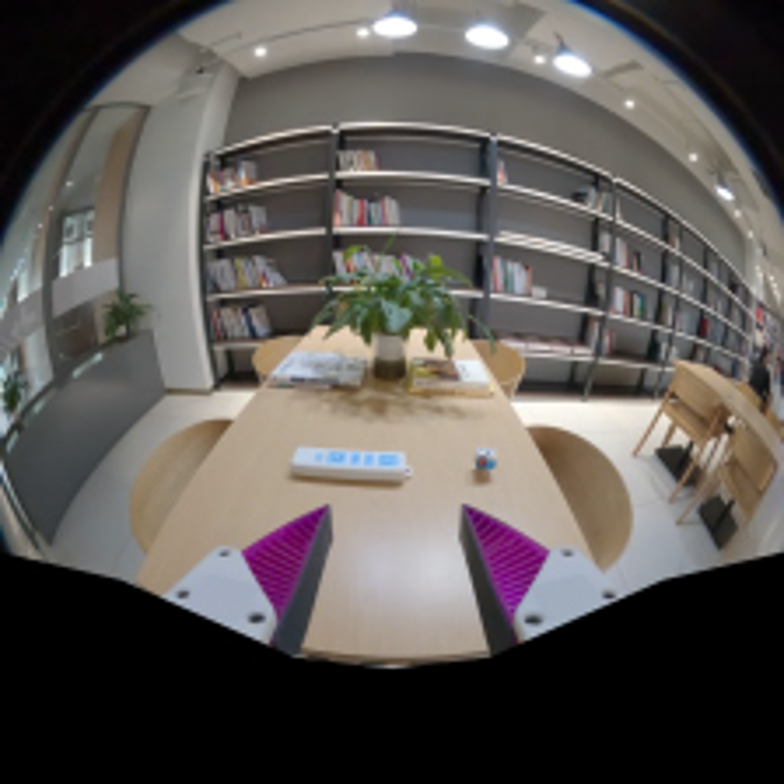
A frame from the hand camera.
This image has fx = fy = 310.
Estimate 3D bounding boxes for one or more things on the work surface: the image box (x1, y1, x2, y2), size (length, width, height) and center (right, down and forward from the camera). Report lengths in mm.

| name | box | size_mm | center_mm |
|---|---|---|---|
| white power strip | [290, 448, 413, 483] | [198, 50, 32] | [-71, 131, 513] |

